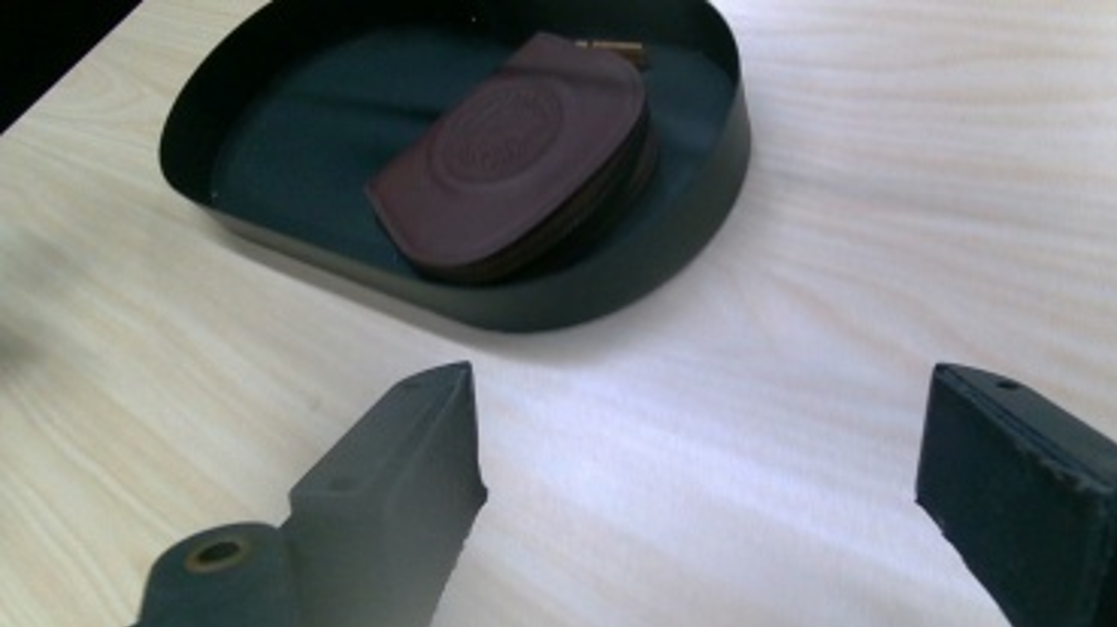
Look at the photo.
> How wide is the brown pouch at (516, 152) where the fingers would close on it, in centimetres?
around 10.6 cm
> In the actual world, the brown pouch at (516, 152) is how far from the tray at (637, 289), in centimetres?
around 6.9 cm
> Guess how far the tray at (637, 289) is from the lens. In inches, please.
around 8.7 in
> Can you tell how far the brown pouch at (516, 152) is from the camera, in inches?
around 9.3 in
